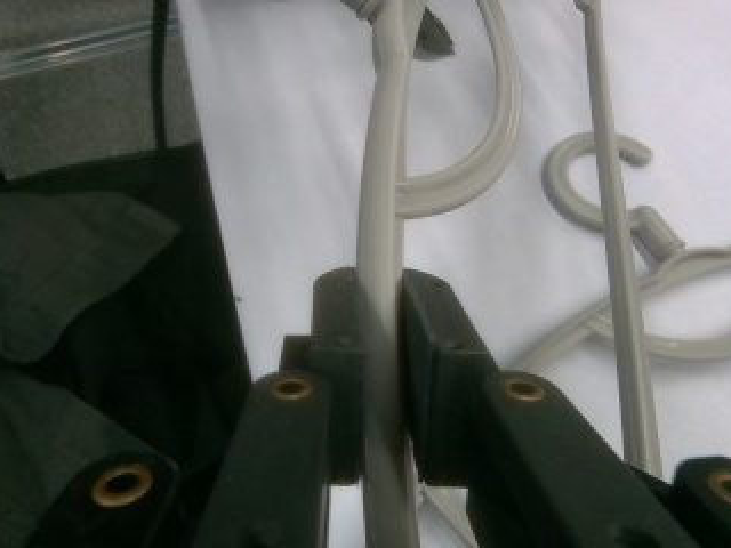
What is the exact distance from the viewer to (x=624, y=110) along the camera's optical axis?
0.293 meters

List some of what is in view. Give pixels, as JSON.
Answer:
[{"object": "grey hanger", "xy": [380, 206]}]

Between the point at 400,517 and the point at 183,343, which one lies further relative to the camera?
the point at 183,343

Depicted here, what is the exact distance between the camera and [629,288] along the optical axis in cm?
23.8

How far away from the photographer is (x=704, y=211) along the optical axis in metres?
0.265

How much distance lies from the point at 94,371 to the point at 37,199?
15.2cm

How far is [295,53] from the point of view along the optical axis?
0.992 feet

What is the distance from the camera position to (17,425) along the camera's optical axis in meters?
0.243

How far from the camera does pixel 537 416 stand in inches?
2.64

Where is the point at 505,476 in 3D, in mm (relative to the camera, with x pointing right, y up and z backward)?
(18, -26, -64)

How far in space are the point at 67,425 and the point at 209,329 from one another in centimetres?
9.4

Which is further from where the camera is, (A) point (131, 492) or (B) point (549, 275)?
(B) point (549, 275)

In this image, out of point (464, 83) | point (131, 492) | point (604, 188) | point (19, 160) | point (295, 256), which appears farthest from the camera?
point (19, 160)

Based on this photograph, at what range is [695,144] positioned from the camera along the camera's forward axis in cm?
28.4

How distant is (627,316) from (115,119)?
1193 millimetres

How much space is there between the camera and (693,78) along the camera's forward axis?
306 millimetres

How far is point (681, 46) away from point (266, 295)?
295 mm

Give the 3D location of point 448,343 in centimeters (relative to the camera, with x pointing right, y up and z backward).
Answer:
(1.3, -1.1, -7.9)
